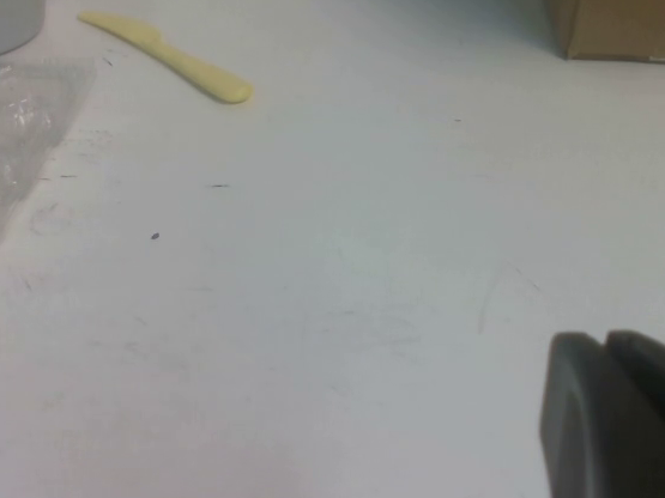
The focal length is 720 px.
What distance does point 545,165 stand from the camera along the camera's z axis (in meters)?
0.38

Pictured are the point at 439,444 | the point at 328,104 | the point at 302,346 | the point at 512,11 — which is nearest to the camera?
the point at 439,444

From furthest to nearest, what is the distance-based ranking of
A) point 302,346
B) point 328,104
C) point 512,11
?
point 512,11 → point 328,104 → point 302,346

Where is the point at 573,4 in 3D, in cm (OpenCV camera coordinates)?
(14.8, -15.1, 45.0)

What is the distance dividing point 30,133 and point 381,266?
21.5cm

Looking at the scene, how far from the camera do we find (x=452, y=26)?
1.617 feet

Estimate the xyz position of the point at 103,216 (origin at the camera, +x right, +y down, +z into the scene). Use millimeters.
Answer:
(-112, -16, 352)

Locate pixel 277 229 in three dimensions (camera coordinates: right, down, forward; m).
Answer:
(-0.026, -0.009, 0.343)

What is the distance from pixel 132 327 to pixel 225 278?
45 millimetres

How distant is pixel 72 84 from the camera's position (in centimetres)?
44.0

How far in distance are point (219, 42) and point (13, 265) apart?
22.1cm

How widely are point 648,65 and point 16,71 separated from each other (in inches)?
15.40

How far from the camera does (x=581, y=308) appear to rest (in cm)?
29.9

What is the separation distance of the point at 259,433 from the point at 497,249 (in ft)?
0.46

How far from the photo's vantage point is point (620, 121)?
40.7 cm

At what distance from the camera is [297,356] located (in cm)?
28.5

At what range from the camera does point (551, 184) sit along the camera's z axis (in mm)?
364

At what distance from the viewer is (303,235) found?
340 millimetres

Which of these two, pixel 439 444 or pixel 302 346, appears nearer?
pixel 439 444

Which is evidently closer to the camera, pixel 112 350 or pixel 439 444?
pixel 439 444

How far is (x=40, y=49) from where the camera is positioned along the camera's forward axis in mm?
474

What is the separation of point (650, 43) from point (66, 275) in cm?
36.4

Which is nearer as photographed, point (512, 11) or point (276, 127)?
point (276, 127)
